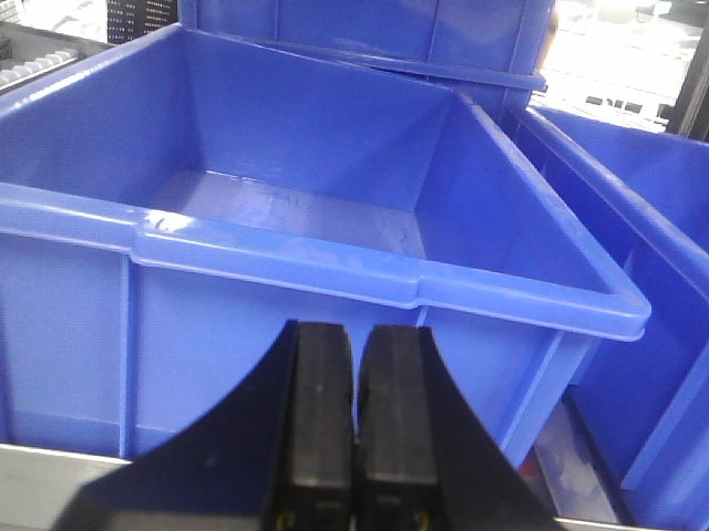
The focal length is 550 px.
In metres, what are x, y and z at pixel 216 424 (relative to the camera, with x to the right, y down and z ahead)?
(-0.018, 0.026, 0.079)

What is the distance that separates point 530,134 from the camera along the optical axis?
609 millimetres

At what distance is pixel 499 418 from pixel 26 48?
1297mm

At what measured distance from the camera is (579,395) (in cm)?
43.3

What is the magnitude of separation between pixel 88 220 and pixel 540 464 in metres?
0.32

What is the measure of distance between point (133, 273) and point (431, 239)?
0.42 m

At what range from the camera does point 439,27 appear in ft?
2.21

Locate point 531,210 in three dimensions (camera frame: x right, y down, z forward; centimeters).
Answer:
(13.1, -2.1, 38.2)

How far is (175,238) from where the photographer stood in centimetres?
22.9

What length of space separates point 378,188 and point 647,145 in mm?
333

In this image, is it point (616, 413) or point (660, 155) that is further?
point (660, 155)

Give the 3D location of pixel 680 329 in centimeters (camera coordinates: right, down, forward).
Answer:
(20.8, 5.4, 34.0)

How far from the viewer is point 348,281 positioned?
0.24 m

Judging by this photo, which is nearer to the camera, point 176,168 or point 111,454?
point 111,454

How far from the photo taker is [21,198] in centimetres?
23.1

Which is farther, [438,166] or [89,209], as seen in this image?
[438,166]

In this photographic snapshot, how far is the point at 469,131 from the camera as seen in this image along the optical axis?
0.57 metres

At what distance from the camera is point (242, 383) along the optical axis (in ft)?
0.30

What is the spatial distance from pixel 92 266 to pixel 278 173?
46.9cm

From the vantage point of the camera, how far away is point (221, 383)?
0.29 m

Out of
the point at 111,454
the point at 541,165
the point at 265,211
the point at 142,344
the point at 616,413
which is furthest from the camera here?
the point at 265,211

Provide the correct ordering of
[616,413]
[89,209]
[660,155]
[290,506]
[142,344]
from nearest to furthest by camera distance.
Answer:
[290,506], [89,209], [142,344], [616,413], [660,155]

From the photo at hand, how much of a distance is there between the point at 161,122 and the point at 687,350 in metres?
0.51
